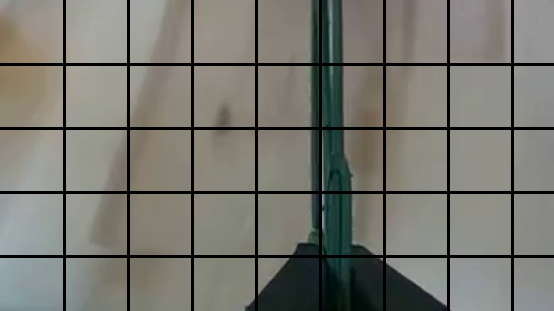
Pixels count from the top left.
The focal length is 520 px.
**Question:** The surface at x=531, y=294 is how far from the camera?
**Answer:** 19 cm.

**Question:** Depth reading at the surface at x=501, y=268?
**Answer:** 20 cm.

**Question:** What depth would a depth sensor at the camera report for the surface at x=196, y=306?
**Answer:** 21 cm.

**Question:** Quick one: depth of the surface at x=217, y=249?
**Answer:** 22 cm.

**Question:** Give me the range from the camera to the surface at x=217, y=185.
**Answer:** 23 cm.

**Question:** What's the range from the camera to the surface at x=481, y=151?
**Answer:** 22 cm.

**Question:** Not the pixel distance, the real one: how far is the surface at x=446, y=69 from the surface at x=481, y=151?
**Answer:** 4 cm.

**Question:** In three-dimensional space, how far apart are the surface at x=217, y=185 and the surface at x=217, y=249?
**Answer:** 3 cm.

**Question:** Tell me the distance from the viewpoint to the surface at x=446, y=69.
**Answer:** 24 cm.

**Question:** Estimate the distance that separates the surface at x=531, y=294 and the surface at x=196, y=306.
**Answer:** 13 cm.

